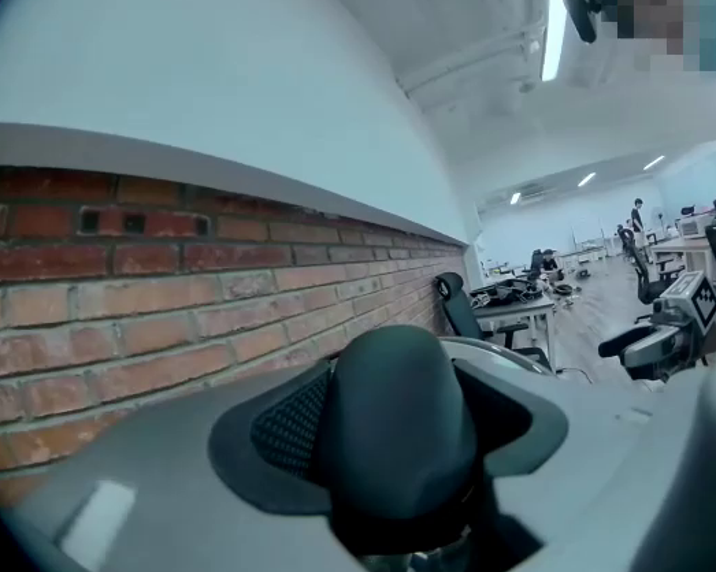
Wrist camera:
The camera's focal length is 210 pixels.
Estimate the camera's range to the spot at (x=497, y=100). (in cm) -> 164
Check the photo: how much farther is the spot at (x=330, y=281) than the spot at (x=389, y=444)? (in cm) -> 50
What's the as-the-crow-flies distance from the spot at (x=566, y=267) to the spot at (x=497, y=100)? (in cm) -> 445
Which is further off, the spot at (x=527, y=346) or the spot at (x=240, y=271)? -> spot at (x=527, y=346)
